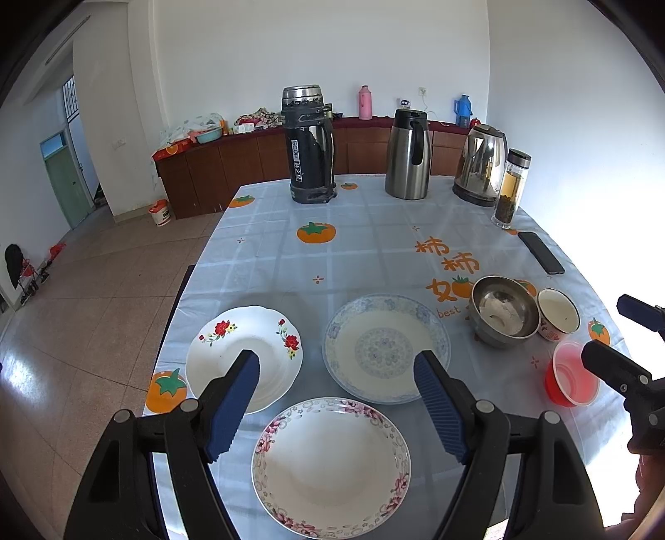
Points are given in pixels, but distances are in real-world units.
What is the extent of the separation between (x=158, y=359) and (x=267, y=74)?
2723mm

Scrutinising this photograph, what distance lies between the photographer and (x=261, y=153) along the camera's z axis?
209.3 cm

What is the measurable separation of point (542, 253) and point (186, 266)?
226.7 centimetres

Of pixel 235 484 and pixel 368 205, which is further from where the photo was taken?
pixel 368 205

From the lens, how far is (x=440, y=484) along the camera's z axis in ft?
0.703

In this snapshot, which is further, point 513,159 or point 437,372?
point 513,159

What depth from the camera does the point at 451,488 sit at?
0.682ft

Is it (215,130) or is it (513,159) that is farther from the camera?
(215,130)

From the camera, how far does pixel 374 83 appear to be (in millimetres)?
1930

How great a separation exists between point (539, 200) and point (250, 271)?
2.307m

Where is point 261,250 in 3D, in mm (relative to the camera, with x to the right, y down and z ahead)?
(-163, -78, 544)

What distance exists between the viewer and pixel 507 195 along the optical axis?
53.1cm

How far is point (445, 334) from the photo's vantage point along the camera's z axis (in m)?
0.333

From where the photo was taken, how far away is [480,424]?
67 millimetres

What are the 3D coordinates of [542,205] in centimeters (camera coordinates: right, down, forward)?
(175.4, -68.4, 155.0)

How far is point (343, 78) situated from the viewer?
1.907m

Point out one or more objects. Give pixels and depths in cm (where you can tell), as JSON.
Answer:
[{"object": "pink-rimmed plate", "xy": [331, 467], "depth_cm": 24.3}, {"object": "kettle", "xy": [482, 164], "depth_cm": 60.8}, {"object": "black flask", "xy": [308, 144], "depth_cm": 56.9}, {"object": "red-flowered plate", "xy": [236, 339], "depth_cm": 37.7}, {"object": "blue-patterned plate", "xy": [386, 346], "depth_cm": 35.7}, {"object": "glass tea bottle", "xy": [510, 189]}]

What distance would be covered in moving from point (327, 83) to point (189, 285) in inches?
98.24
